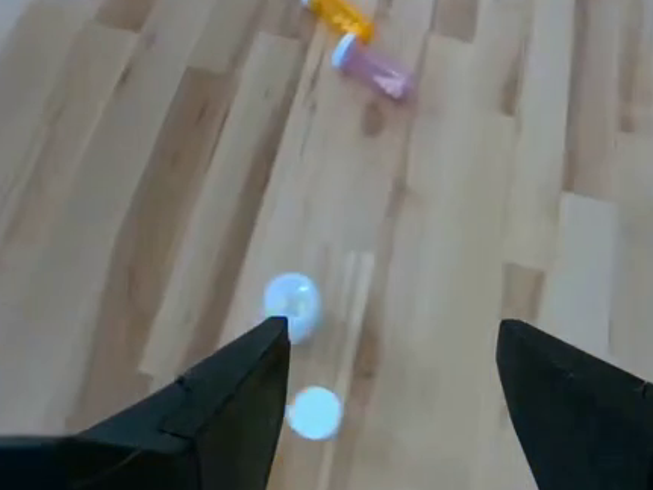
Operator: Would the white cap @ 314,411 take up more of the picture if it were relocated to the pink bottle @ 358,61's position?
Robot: no
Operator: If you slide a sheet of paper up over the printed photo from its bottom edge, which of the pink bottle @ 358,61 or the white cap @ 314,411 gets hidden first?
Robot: the white cap
